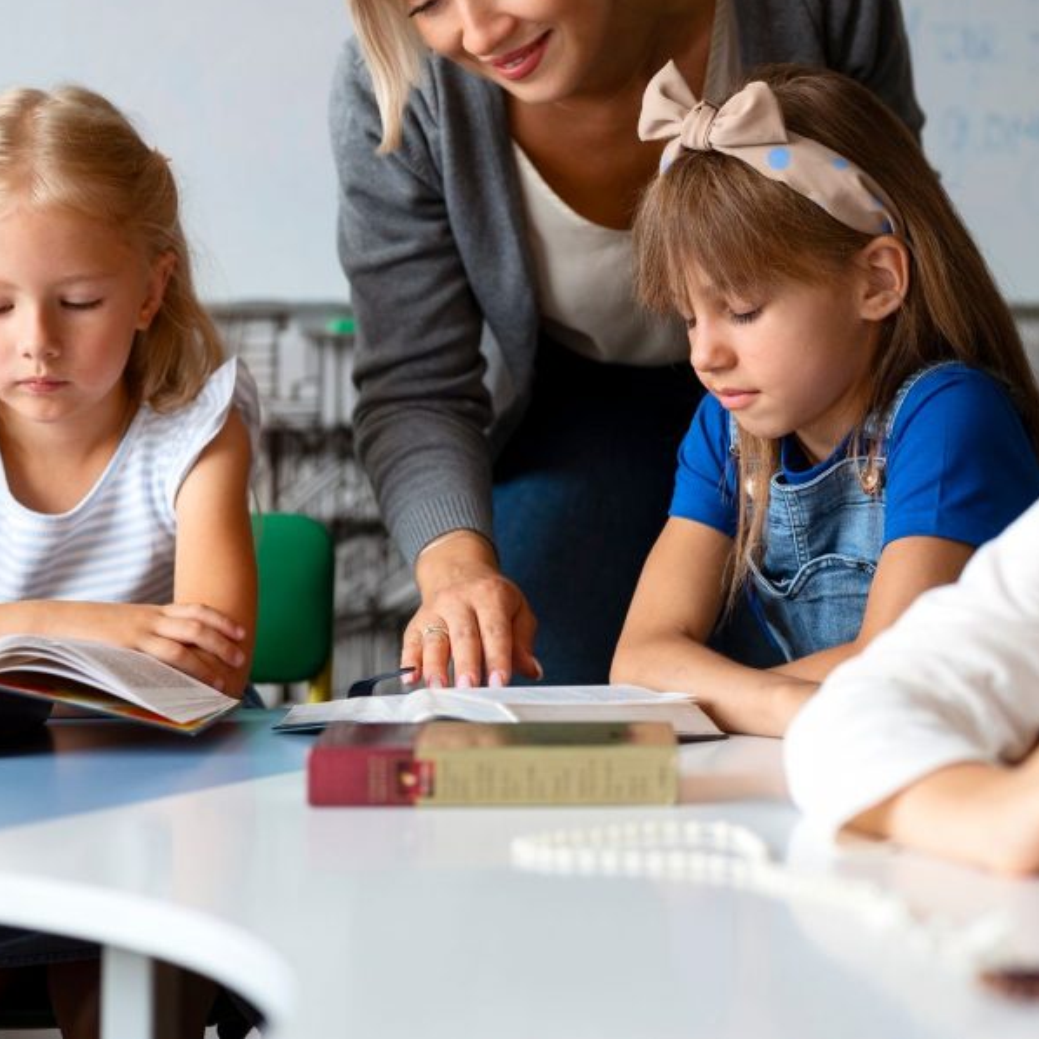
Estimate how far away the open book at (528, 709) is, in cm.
130.0
